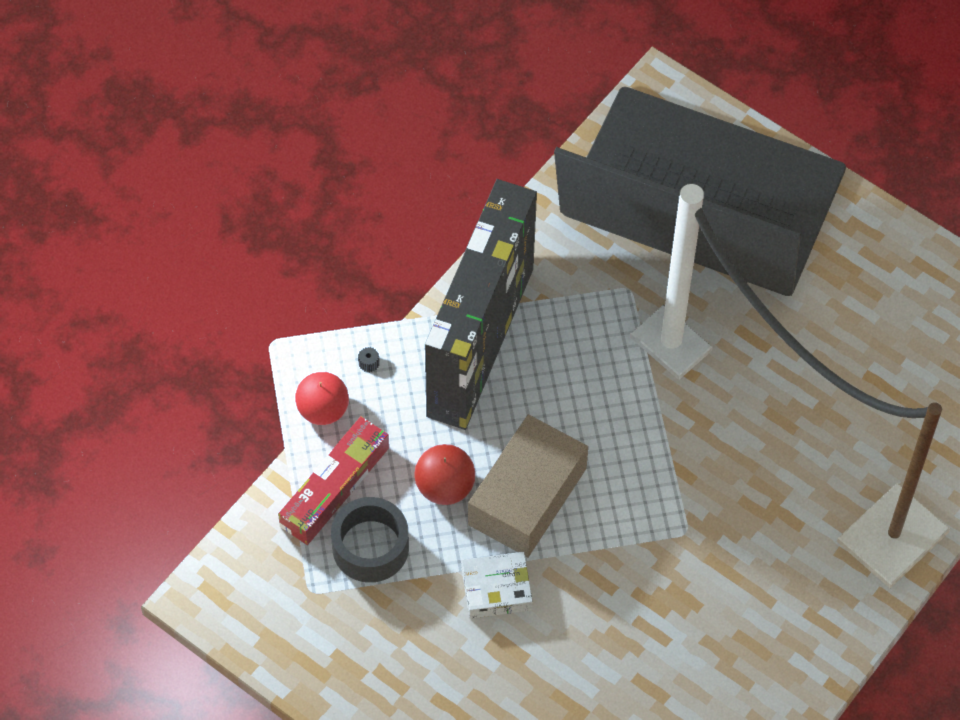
(1) For this image, determine the depth of the box located at (527, 485). I need it in cm. Return JSON.
Solution: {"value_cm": 350}
(2) What's the range from the camera to the gear located at (368, 359) (cm)? Return JSON.
Solution: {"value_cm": 364}
(3) Depth of the spot at (862, 340) from the viewer (cm)? Return JSON.
Solution: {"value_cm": 368}
(4) Is it more than 850 centimeters from the camera to the spot at (502, 308)? Return JSON.
Solution: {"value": false}
(5) Estimate the distance that separates the spot at (812, 501) and the gear located at (368, 359). I need it in cm. Return JSON.
Solution: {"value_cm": 62}
(6) Say the depth of the spot at (693, 360). I need it in cm. Return JSON.
Solution: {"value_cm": 365}
(7) What's the camera's distance to the spot at (812, 501) (cm)? Return JSON.
Solution: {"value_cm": 356}
(8) Could you estimate how far the spot at (664, 251) is from the camera (cm)? Return JSON.
Solution: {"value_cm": 375}
